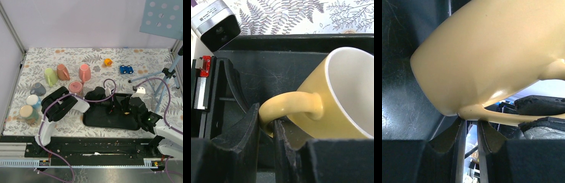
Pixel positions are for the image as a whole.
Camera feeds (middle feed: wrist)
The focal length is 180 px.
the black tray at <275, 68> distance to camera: 25.3 cm
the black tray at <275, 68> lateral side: Right
